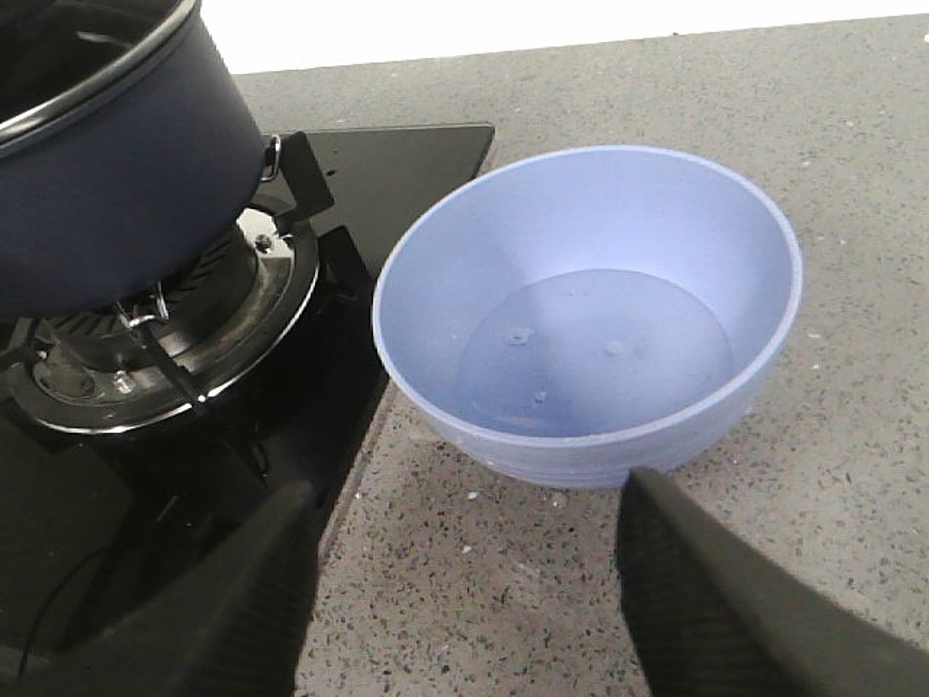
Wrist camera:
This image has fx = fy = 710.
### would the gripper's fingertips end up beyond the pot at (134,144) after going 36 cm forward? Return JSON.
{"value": true}

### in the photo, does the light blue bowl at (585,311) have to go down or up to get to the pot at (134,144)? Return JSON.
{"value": "up"}

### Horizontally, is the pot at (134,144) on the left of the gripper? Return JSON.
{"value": true}

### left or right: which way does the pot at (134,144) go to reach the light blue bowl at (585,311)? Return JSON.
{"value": "right"}

